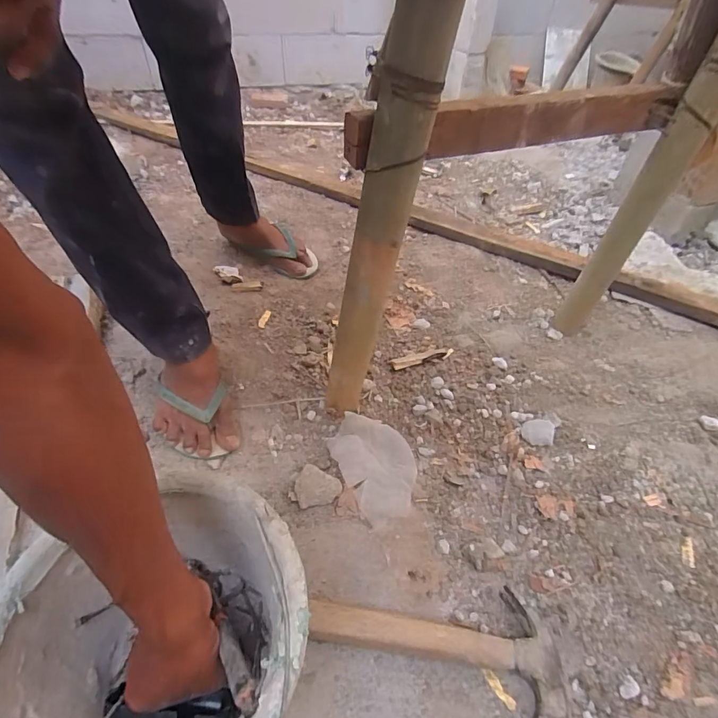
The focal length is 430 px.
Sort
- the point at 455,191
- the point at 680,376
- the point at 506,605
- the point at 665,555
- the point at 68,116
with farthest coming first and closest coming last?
the point at 455,191 > the point at 680,376 > the point at 665,555 > the point at 506,605 > the point at 68,116

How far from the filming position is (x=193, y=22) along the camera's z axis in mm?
587

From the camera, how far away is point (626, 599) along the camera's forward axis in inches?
21.12

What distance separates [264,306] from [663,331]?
0.88 metres

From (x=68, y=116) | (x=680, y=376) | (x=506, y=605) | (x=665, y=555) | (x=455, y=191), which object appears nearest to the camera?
(x=68, y=116)

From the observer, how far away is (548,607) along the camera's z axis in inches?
20.38

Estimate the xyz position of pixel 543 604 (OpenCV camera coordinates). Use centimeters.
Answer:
(22.6, 30.0, 52.1)

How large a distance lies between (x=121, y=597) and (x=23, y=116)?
412mm

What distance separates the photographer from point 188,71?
656mm

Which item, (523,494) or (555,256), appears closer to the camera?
(523,494)

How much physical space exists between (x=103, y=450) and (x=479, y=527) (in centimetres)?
49.6

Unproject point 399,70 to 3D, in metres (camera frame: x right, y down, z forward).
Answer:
(0.035, -0.249, 0.368)

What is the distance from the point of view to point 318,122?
180.2 cm

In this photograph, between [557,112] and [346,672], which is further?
[557,112]

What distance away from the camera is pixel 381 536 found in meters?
0.56

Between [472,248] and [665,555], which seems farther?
[472,248]

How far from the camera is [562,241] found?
118.9cm

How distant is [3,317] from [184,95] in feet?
2.09

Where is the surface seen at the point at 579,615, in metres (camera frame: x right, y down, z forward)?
(0.266, 0.309, 0.513)

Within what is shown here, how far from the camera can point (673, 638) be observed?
0.51 m

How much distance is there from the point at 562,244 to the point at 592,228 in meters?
0.14

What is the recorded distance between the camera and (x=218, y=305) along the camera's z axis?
0.90m

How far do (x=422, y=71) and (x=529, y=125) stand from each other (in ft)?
0.78
